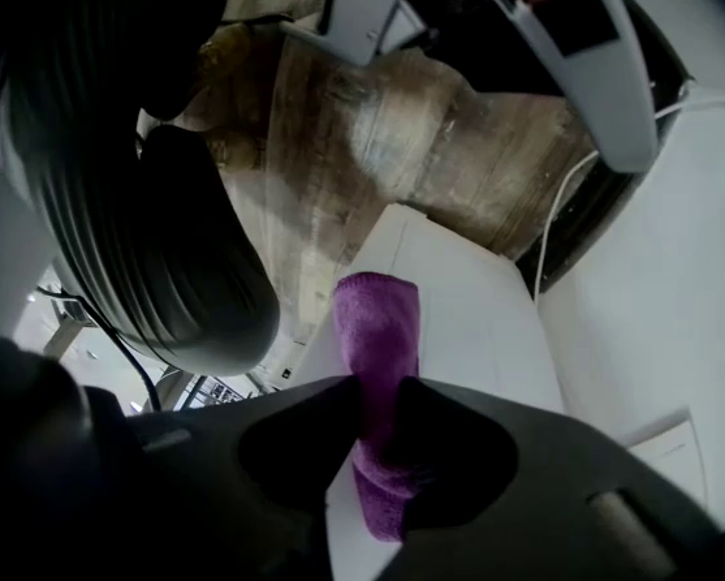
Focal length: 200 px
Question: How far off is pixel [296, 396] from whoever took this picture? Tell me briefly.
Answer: Its depth is about 72 millimetres.

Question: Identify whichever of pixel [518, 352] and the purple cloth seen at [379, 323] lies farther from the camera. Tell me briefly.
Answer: That would be pixel [518, 352].

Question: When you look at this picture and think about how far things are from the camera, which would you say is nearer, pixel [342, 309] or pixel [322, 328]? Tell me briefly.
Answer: Looks like pixel [342, 309].

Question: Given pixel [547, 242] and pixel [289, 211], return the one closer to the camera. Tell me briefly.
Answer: It looks like pixel [547, 242] is nearer.

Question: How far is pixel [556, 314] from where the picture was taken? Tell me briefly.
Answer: Approximately 208 millimetres.

